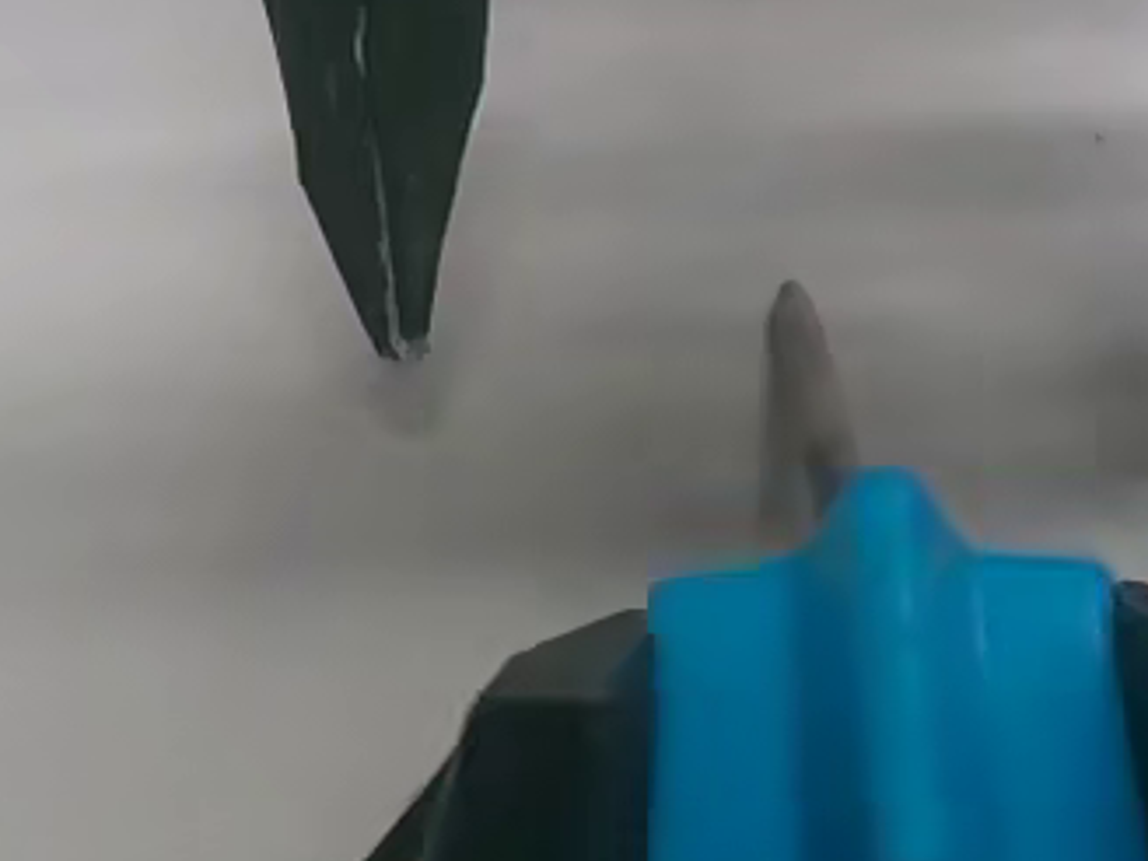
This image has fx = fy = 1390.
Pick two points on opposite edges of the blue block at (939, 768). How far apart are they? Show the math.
Real size ≈ 2.9 cm
Endpoints: (656, 773), (1129, 765)
Apparent size = √((1129 − 656)² + (773 − 765)²) = 473 px
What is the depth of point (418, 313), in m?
0.125
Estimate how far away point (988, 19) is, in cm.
18.8
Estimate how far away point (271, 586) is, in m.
0.125
